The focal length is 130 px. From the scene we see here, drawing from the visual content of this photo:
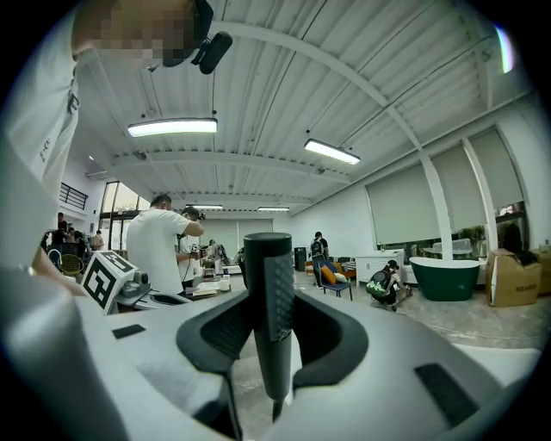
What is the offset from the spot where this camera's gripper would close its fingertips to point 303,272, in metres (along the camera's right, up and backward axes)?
(1.079, -1.786, -4.759)

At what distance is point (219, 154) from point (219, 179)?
1024mm

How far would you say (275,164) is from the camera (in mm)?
2347

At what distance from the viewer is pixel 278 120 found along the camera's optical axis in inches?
59.77

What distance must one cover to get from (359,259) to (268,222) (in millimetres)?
3170

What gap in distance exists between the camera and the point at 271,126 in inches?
63.55

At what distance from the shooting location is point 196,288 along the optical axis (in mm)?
1104

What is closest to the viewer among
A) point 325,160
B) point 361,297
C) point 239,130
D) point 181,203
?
point 239,130

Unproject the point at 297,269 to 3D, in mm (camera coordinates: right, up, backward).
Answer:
(877, -1788, -5147)

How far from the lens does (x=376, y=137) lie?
1718 mm

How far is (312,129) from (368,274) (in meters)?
3.01

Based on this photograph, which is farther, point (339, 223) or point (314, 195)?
point (314, 195)

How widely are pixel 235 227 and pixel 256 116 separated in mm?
3737

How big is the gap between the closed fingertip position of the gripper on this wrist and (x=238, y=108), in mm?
1986

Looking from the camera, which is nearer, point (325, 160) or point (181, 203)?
point (325, 160)

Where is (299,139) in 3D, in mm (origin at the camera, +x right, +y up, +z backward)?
(385, 1429, -1918)

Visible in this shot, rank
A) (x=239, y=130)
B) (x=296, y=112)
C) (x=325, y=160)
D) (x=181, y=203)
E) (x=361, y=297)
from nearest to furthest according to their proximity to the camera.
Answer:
(x=296, y=112) < (x=239, y=130) < (x=361, y=297) < (x=325, y=160) < (x=181, y=203)

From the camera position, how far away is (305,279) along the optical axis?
396.2cm

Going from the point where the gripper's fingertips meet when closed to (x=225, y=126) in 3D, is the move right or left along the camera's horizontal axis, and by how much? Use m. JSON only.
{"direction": "left", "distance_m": 0.707}

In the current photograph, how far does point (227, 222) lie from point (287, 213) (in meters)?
2.28

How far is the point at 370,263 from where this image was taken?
93.26 inches

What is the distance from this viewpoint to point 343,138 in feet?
6.07

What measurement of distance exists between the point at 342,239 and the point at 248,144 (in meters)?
3.54

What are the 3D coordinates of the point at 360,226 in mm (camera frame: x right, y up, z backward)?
(2271, -12, -3149)

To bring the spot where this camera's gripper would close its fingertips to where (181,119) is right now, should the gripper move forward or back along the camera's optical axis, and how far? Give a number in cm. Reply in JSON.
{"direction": "forward", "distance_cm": 88.1}

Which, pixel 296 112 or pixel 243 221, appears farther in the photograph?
pixel 243 221

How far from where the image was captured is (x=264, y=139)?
6.095 ft
